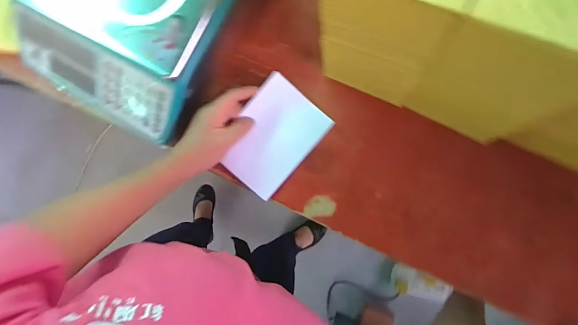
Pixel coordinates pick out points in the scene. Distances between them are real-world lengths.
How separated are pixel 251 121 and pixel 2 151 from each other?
180.7 cm

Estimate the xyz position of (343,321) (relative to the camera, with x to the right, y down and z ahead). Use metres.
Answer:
(0.189, 0.547, 1.127)

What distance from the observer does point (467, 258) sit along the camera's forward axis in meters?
0.440

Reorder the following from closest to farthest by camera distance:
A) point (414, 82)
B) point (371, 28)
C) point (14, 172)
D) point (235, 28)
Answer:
point (371, 28) < point (414, 82) < point (235, 28) < point (14, 172)

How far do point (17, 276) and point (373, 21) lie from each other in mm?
360

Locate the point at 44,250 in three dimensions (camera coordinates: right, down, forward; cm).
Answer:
(-22.0, 7.9, 29.5)

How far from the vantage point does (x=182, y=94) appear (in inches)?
17.16

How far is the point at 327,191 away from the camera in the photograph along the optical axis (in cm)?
46.7

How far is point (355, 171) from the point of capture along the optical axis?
46.1 cm

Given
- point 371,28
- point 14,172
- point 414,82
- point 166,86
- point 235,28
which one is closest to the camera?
point 371,28

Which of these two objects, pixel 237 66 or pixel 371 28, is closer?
pixel 371 28

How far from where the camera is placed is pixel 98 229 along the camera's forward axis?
1.154ft

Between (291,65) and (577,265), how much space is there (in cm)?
45.9

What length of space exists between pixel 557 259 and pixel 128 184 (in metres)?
0.546

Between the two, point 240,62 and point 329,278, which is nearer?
point 240,62

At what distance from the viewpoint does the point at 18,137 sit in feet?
5.385

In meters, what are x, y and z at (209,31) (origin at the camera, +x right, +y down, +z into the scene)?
(-0.101, -0.167, 0.416)

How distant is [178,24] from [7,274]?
30.5cm

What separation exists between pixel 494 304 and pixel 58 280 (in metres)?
0.509

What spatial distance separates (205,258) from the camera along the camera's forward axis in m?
0.330

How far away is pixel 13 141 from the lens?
1.640 m

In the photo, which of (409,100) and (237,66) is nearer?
(409,100)

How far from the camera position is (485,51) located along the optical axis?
0.271 m
